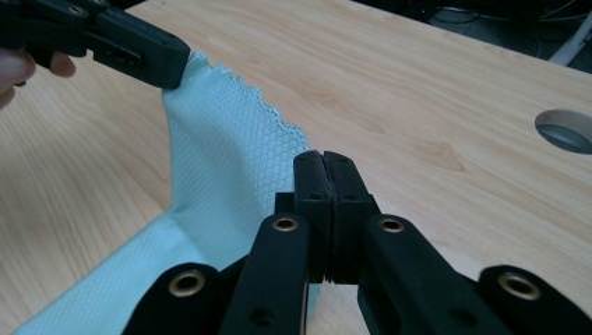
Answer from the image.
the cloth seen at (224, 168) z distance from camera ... 14.8 cm
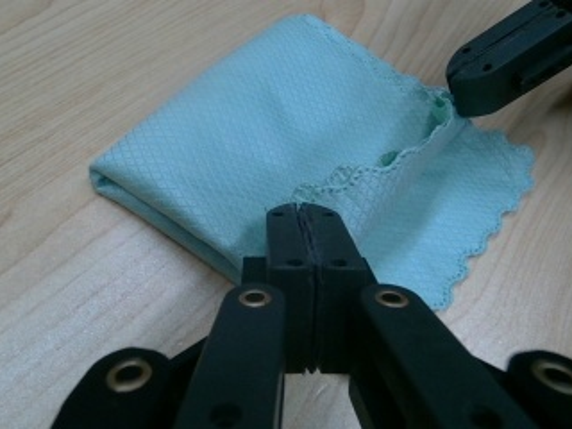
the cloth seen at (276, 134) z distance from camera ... 14.1 cm
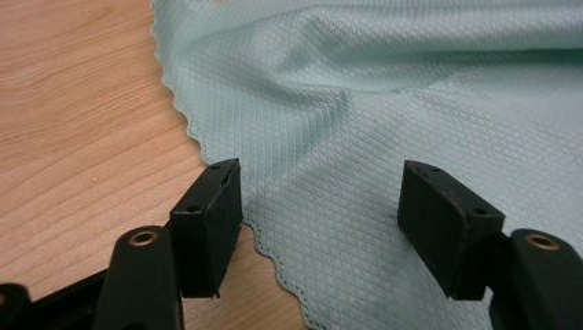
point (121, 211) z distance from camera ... 10.9 cm
